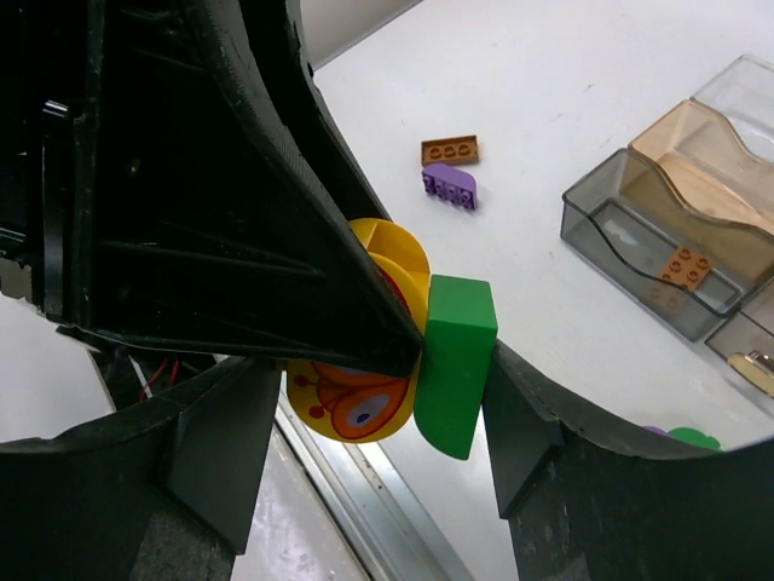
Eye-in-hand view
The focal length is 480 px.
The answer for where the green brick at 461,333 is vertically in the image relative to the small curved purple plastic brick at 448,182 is down.
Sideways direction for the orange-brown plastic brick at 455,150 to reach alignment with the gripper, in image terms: left.
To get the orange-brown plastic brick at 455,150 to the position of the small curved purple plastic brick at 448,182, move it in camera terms 1 cm left, 5 cm down and 5 cm back.
